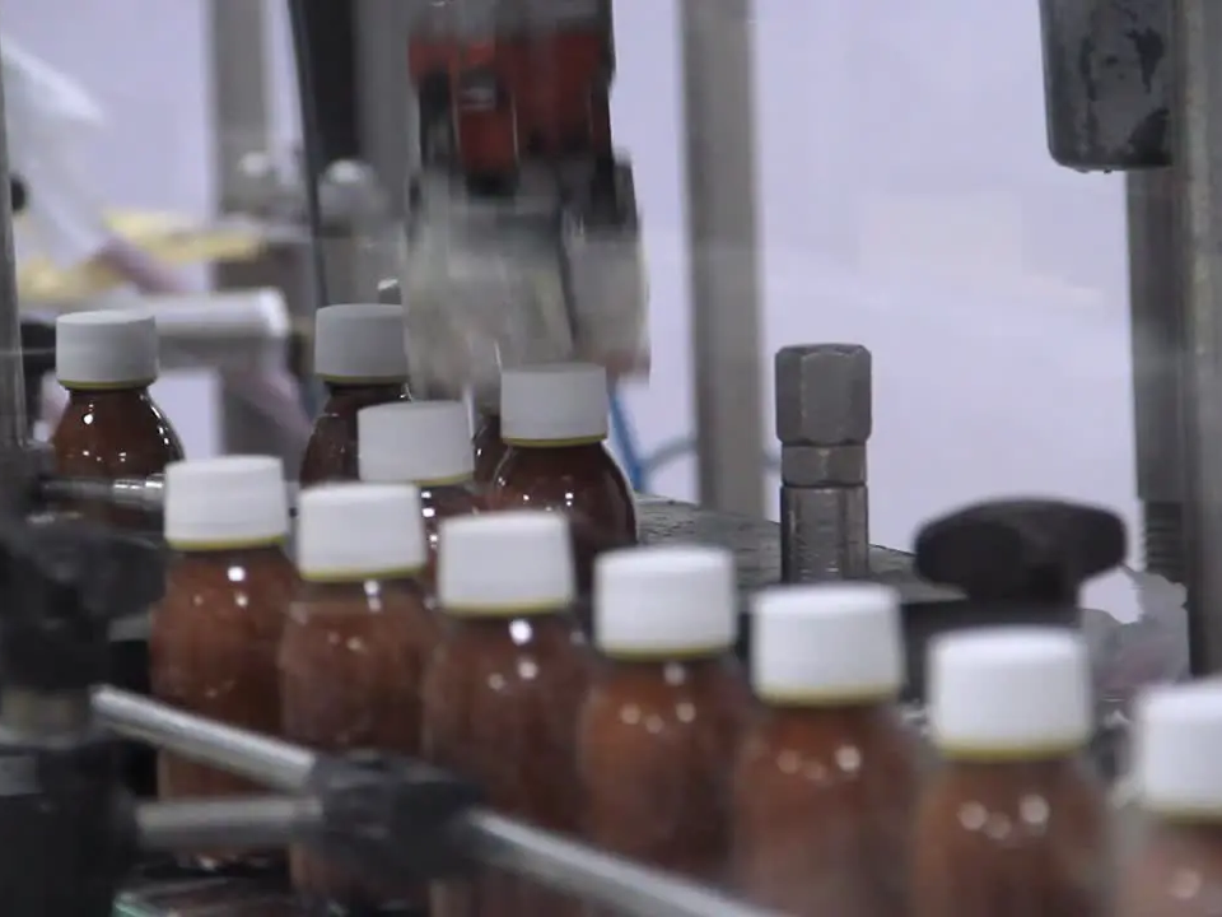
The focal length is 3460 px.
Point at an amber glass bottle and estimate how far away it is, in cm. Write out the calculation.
Location: (357, 650)
Edges: (344, 904), (363, 487)
Size in the image = sqrt((363 - 344)^2 + (904 - 487)^2) = 417 px
Physical size ≈ 8.6 cm
Depth = focal length * physical size / size in the image = 3460 * 8.6 / 417 = 71.4 cm
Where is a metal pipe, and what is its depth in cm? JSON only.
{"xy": [149, 822], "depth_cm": 70.4}
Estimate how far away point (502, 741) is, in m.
0.678
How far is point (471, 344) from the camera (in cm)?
84.6
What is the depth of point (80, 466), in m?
0.903
